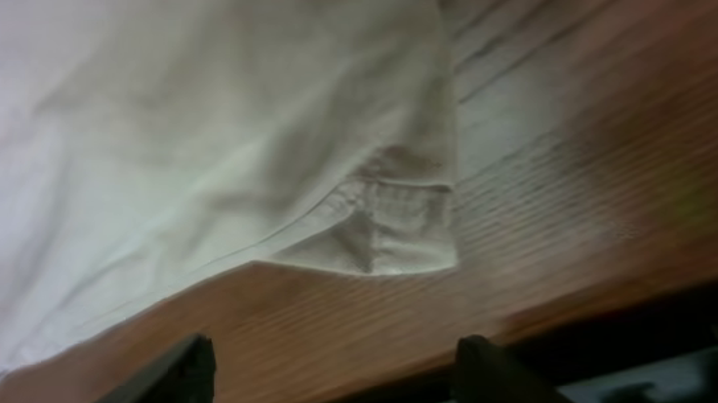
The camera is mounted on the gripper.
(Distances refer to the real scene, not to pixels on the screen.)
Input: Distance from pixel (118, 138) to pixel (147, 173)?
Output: Roughly 1.6 centimetres in a straight line.
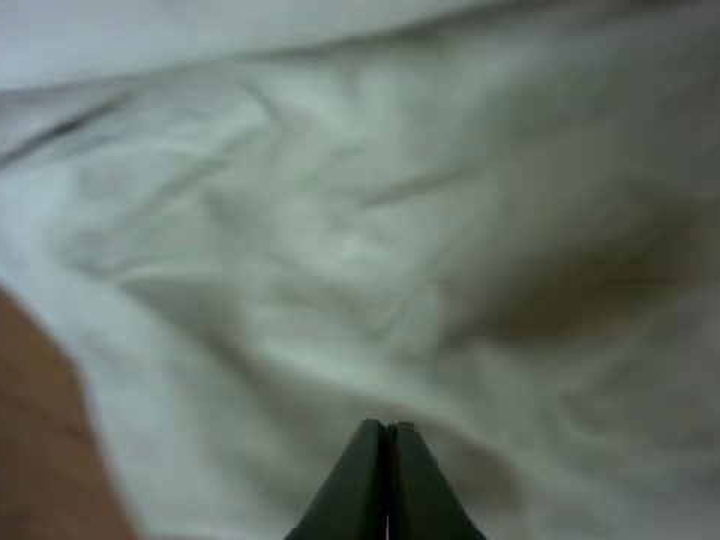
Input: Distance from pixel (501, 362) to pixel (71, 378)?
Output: Roughly 21.4 centimetres in a straight line.
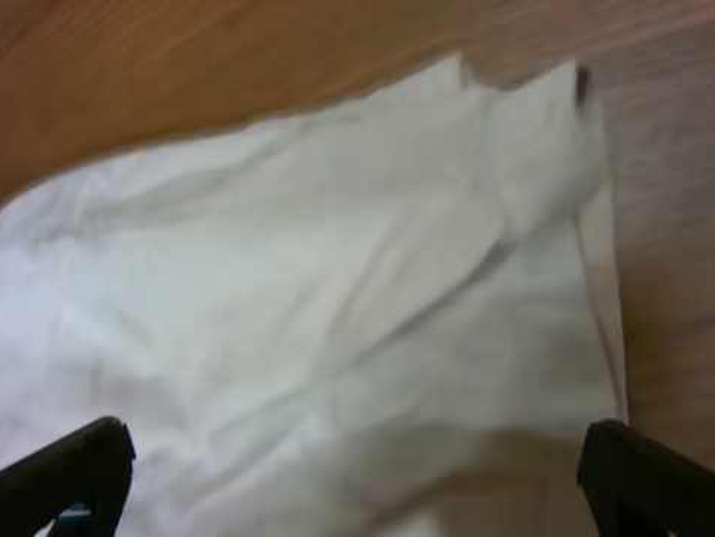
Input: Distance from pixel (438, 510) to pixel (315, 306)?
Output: Roughly 10.0 centimetres in a straight line.
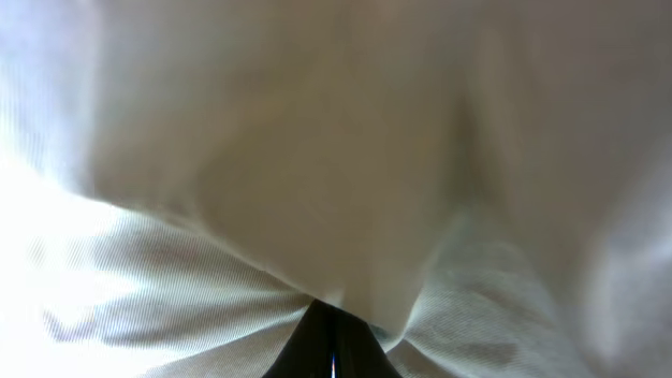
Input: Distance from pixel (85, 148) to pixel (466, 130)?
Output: Roughly 9.1 centimetres in a straight line.
